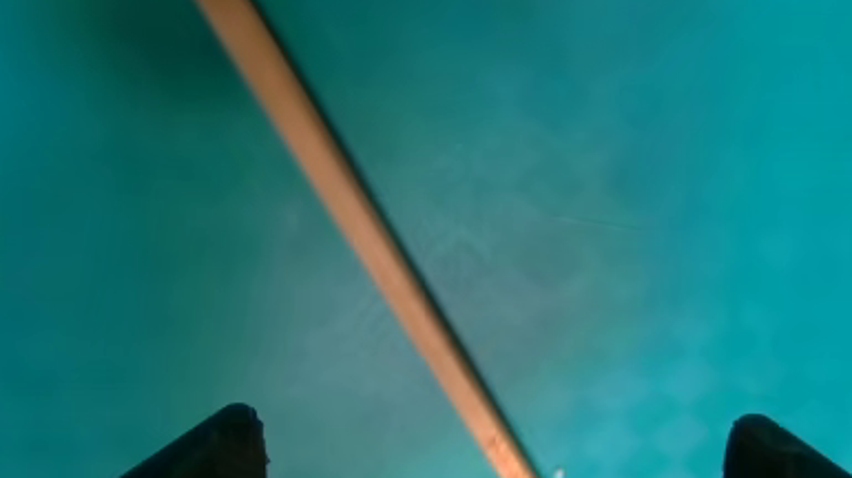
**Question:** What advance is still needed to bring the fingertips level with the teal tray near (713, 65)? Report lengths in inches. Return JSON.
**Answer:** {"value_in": 2.5}

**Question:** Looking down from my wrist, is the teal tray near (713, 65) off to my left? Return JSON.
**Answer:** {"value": false}

